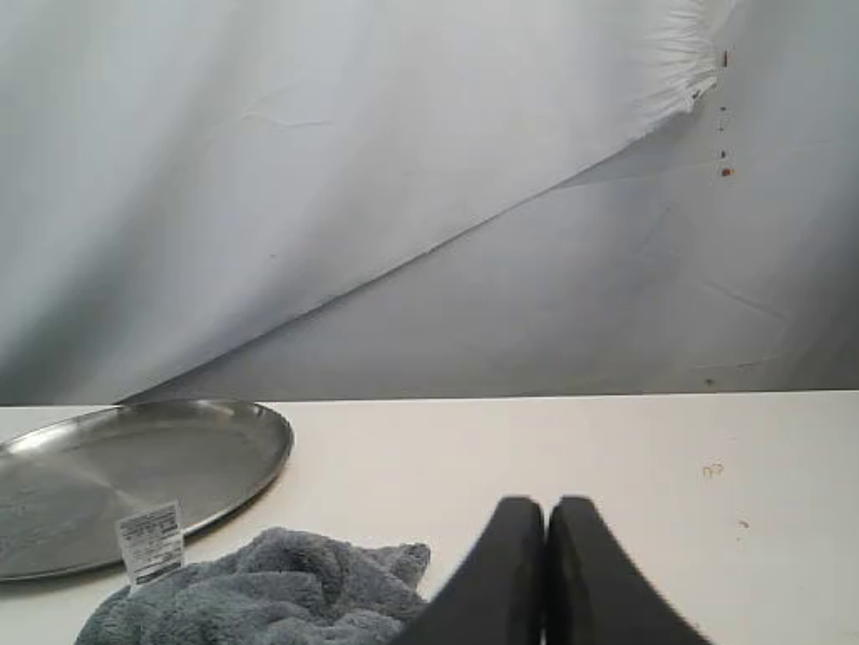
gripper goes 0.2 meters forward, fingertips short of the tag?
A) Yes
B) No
A
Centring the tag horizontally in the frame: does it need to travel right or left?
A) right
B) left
A
